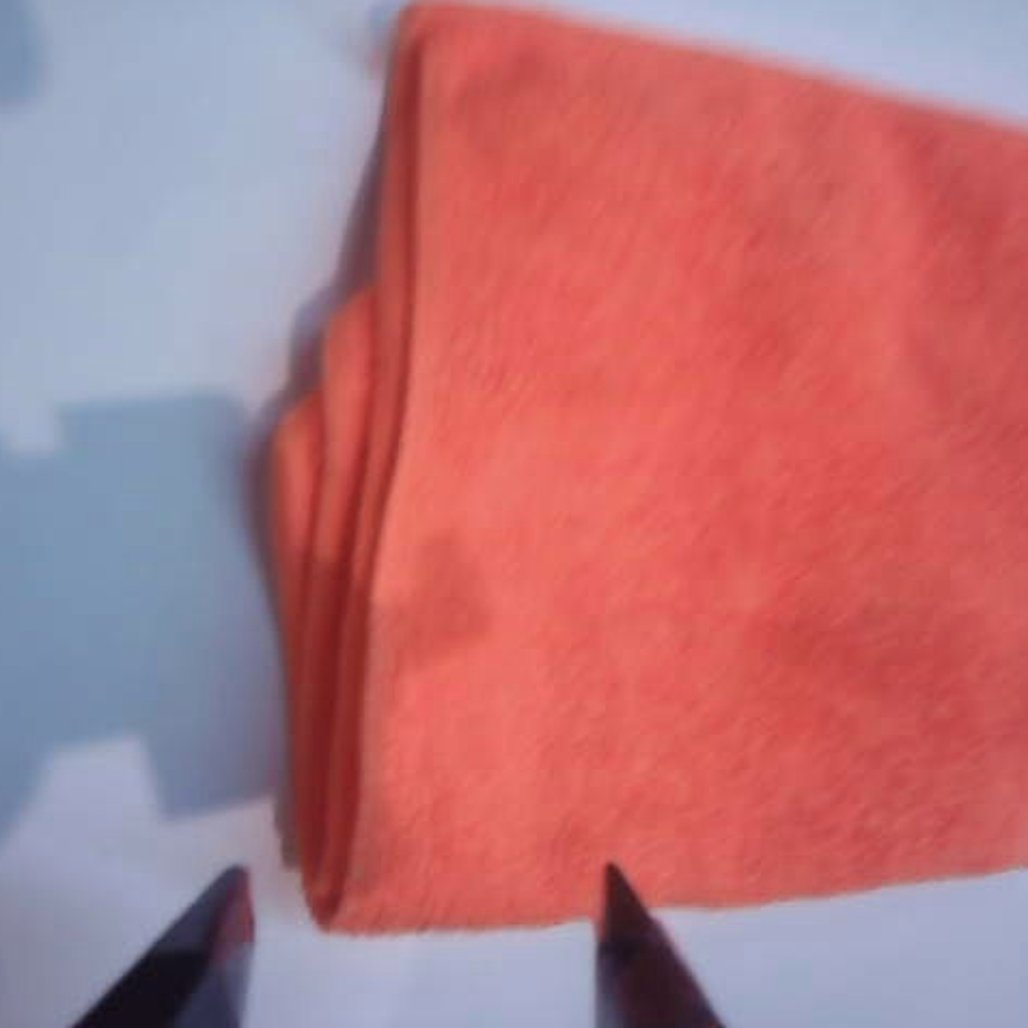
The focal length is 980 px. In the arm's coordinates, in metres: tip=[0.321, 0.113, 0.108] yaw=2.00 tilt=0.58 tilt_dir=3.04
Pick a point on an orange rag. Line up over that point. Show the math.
Orange rag: at (716, 514)
Spot straight below the gripper: (336, 748)
Error right in the picture: about 0.067 m
Error up in the picture: about 0.039 m
Picture right, in the arm's axes = (cos(yaw), sin(yaw)) = (cos(2.00), sin(2.00)) = (-0.416, 0.909)
Picture up, in the arm's axes = (-sin(yaw), cos(yaw)) = (-0.909, -0.416)
Move = error right * picture right + error up * picture up = 0.067 * (-0.416, 0.909) + 0.039 * (-0.909, -0.416) = (-0.063, 0.045) m
Goal = tip + move = (0.321, 0.113) + (-0.063, 0.045) = (0.258, 0.158) m
Length of the move = sqrt((-0.063)^2 + 0.045^2) = 0.077 m
Lined up to begin with (within 0.02 m)? 0.077 >= 0.02, so no
